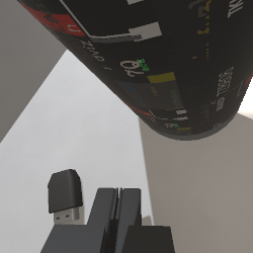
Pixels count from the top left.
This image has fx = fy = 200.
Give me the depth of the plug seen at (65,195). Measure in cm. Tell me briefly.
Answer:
Depth: 12.6 cm.
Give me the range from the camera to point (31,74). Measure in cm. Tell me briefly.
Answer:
Approximately 18.4 cm.
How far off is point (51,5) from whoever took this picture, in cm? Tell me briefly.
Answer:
Looks like 3.0 cm.
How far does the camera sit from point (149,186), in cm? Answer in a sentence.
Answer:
It's about 12.1 cm away.
